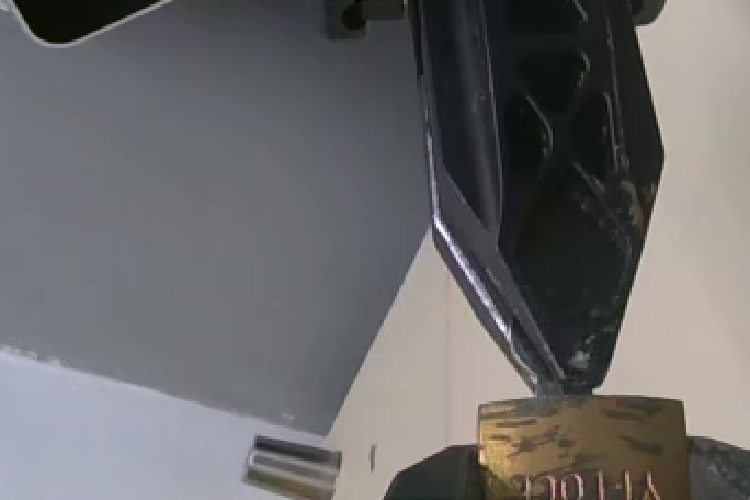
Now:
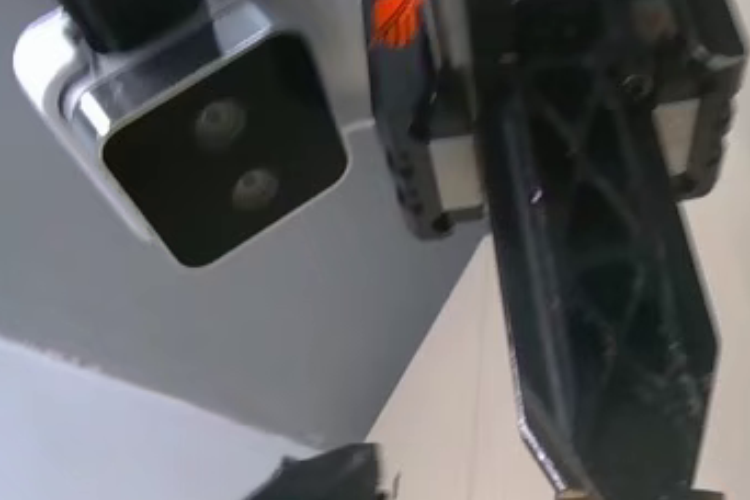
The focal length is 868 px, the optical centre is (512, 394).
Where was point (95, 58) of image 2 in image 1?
moved
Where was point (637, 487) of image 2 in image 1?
moved
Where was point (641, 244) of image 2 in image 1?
moved
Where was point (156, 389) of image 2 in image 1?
[120, 379]
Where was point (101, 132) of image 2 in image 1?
moved
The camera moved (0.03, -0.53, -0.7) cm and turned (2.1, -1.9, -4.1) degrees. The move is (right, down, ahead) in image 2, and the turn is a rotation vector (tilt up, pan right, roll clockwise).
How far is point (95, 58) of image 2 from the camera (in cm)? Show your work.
In image 1: it moved, so can't triangulate
Estimated depth ≈ 13.7 cm
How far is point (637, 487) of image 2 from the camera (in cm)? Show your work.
In image 1: it moved, so can't triangulate
Estimated depth ≈ 10.5 cm
